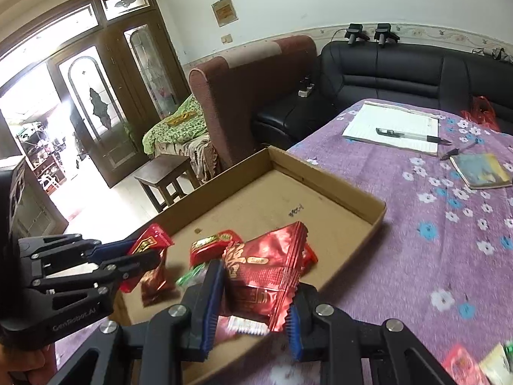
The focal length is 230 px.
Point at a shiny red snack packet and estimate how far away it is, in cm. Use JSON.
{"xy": [267, 272], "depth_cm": 9.7}
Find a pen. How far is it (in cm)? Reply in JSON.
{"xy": [396, 133], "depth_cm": 36.2}
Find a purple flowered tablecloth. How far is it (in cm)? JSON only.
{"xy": [442, 253], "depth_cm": 18.4}
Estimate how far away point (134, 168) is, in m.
2.792
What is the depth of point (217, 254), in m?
0.258
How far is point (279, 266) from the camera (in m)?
0.096
